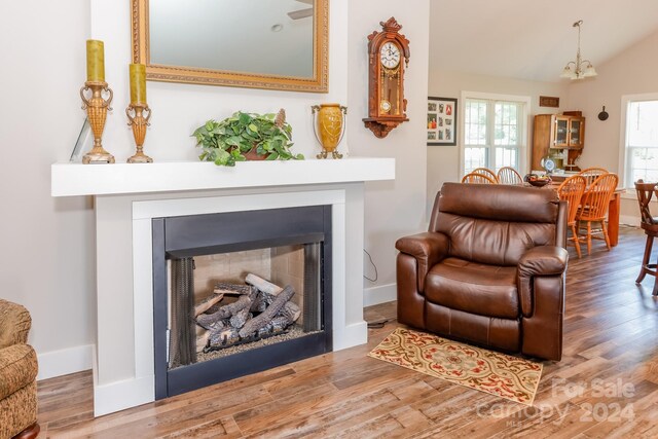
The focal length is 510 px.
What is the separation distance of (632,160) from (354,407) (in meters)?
7.45

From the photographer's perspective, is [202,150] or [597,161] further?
[597,161]

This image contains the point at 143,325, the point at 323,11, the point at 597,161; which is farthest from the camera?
the point at 597,161

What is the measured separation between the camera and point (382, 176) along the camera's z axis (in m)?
3.09

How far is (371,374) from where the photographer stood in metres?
2.76

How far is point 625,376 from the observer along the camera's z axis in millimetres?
2697

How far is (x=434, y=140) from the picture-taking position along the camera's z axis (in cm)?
672

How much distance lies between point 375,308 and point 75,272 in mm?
2096

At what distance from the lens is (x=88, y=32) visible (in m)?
2.62

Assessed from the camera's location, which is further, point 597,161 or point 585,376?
point 597,161

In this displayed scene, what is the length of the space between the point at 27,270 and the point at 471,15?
5080 mm

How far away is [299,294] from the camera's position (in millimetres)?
3072

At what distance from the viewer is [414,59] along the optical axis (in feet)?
12.9

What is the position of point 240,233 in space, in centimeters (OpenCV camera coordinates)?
(-47, 8, 267)

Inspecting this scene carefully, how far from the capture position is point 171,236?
247cm

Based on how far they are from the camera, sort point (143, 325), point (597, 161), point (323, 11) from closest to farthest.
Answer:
point (143, 325) → point (323, 11) → point (597, 161)

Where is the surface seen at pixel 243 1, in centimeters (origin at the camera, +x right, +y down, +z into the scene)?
(-47, -119, 278)

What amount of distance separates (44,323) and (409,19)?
3.18 meters

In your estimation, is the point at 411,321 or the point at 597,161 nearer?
the point at 411,321

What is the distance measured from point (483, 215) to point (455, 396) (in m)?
1.42

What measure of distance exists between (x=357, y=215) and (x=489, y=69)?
4.89 meters

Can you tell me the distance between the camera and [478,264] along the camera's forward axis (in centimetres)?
336

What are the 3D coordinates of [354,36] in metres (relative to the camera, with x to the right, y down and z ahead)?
(0.18, -1.30, 3.61)
